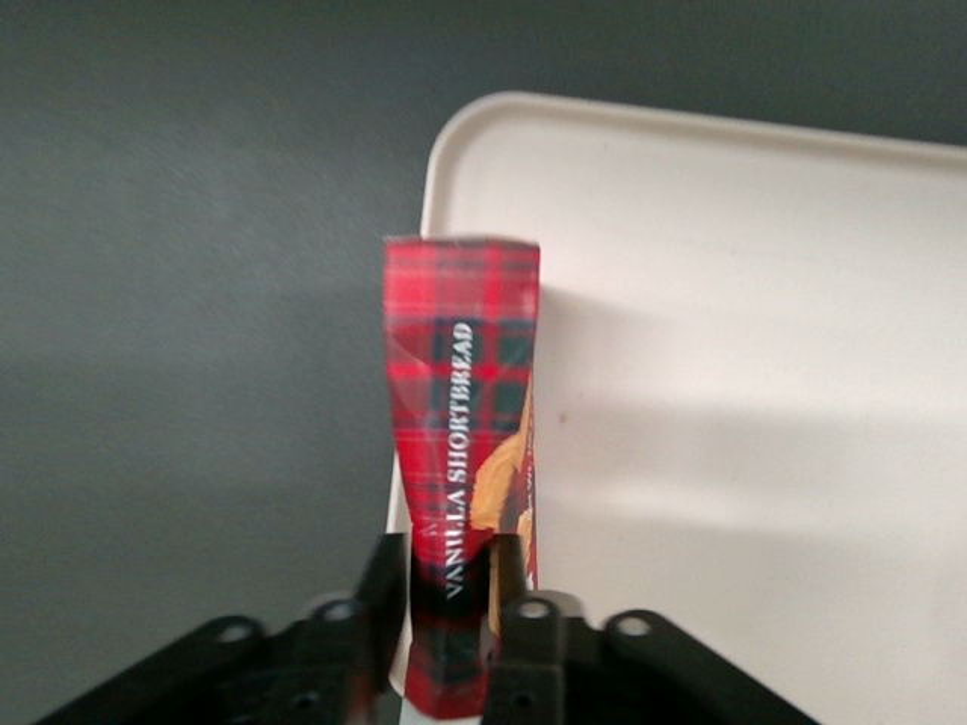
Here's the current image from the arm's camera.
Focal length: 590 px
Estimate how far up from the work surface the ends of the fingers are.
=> 9.4 cm
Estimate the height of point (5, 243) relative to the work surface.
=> 0.0 cm
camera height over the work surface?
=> 25.1 cm
